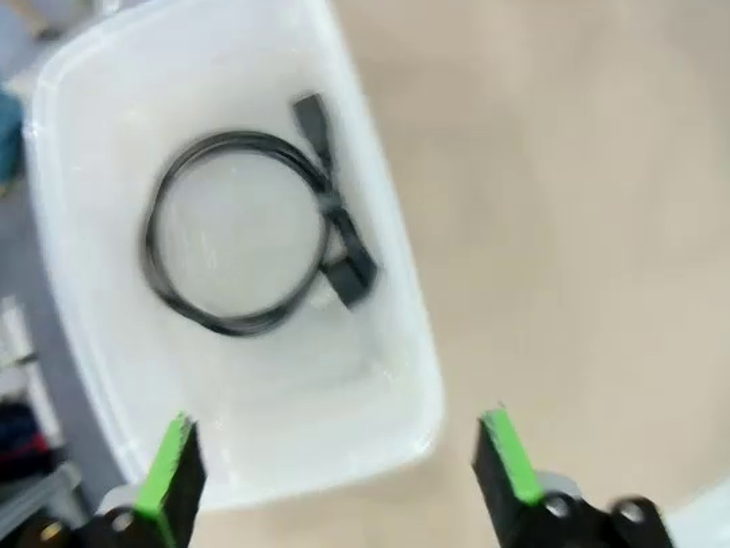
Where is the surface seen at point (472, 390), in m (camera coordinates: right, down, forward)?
(0.088, 0.094, 0.386)

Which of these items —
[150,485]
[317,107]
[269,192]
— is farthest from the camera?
[269,192]

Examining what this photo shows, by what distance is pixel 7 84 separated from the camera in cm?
125.6

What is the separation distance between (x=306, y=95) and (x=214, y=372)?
22.8 centimetres

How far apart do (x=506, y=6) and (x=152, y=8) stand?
11.10 inches

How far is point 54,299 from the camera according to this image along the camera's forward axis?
1273 mm

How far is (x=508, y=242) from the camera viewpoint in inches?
14.94

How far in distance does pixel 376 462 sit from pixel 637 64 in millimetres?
393

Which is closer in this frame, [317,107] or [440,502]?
[317,107]

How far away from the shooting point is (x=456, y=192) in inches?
14.88

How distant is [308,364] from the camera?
380 millimetres

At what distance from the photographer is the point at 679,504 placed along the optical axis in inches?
15.40

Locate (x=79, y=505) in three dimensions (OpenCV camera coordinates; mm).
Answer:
(-934, 752, 1290)

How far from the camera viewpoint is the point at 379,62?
373 mm

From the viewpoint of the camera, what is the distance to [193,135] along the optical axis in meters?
0.37

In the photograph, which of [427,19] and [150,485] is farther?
[427,19]

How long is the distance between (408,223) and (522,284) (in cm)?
10.3
